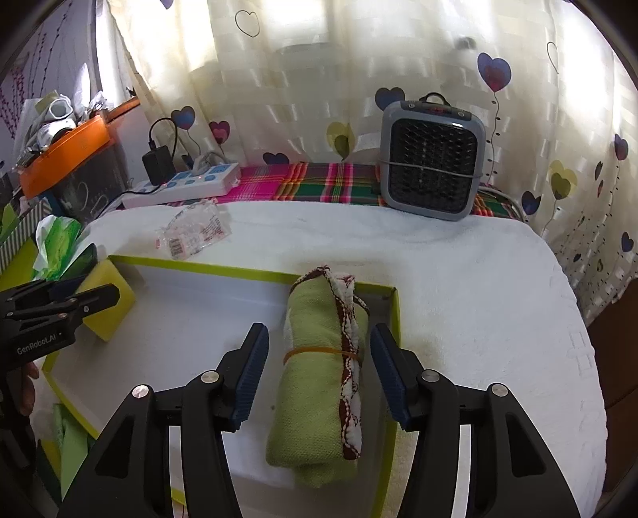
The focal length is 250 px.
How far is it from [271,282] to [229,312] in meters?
0.045

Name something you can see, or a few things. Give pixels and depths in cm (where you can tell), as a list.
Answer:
- rolled towel (319, 379): 9.3 cm
- elastic band (319, 350)

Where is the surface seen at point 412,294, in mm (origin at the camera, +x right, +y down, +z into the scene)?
(75, 21, 184)

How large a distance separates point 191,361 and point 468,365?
19.4 centimetres

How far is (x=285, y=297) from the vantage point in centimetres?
16.8

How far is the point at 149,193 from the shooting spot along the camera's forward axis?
34.7 cm

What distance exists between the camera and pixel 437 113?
0.188 meters

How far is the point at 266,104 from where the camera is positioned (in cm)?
31.9

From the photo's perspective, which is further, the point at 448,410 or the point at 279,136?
the point at 279,136

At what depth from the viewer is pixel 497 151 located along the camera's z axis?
300mm

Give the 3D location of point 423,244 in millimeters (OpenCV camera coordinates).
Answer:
(105, -23, 225)

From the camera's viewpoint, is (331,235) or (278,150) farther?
(278,150)

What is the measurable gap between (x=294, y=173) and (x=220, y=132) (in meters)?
0.173

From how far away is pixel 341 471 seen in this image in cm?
6.7

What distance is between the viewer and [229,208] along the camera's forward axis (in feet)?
0.966

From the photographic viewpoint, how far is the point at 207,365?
0.477 ft

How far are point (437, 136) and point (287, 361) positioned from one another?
0.239 m

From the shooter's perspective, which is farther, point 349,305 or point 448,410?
point 349,305
